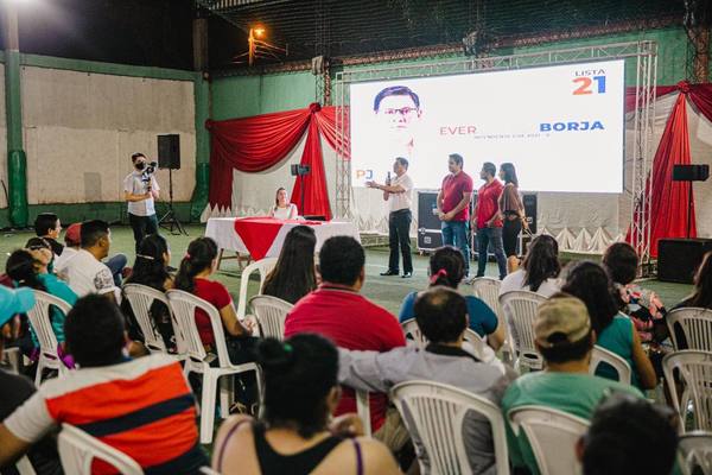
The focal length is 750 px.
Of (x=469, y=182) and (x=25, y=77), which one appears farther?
(x=25, y=77)

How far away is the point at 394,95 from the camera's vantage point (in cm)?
1142

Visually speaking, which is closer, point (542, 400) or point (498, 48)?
point (542, 400)

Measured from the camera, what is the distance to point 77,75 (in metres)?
15.7

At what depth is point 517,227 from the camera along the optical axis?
805 cm

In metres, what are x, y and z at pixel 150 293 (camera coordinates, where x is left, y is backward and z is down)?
(1.09, -3.97, 0.30)

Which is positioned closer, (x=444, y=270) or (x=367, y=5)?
(x=444, y=270)

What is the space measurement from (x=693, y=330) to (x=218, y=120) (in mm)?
15069

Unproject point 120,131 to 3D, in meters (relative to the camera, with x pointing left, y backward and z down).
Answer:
(5.17, -16.41, -2.33)

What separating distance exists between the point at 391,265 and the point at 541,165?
267 cm

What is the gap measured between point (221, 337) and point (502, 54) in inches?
373

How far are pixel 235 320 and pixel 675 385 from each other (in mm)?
2050

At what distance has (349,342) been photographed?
2.69 meters

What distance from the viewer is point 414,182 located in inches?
452

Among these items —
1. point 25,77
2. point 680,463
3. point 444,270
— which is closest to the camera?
point 680,463

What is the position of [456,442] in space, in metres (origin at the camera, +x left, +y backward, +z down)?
(-0.30, -2.24, 0.61)

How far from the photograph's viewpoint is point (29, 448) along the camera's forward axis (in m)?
1.99

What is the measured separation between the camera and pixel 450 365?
2326 mm

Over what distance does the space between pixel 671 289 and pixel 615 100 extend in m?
2.47

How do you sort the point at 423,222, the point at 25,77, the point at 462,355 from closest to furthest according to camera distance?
1. the point at 462,355
2. the point at 423,222
3. the point at 25,77

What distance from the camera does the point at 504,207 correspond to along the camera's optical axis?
26.2 ft

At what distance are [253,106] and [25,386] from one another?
1464cm

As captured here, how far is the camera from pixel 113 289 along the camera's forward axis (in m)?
4.33
